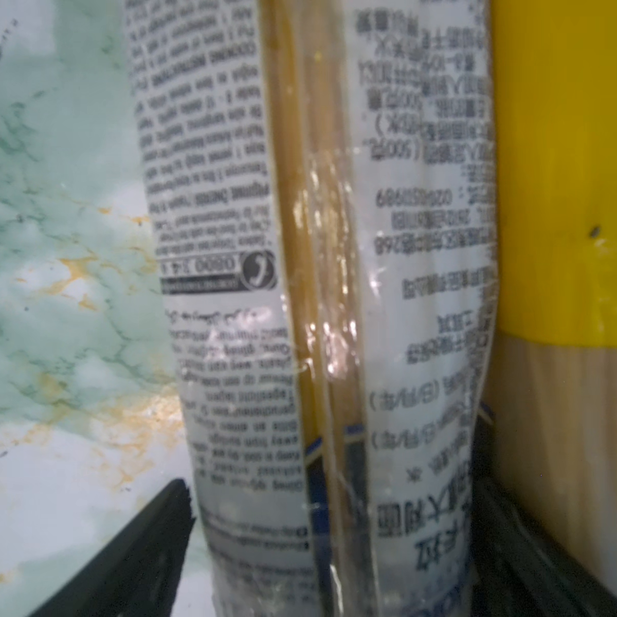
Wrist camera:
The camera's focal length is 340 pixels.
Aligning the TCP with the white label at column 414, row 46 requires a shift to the right.
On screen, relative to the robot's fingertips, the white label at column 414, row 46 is higher.
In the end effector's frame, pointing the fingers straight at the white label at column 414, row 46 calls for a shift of 1.5 cm right and 9.8 cm up.
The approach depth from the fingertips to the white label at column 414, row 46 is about 1.0 cm.
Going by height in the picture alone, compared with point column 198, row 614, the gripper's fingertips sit higher.
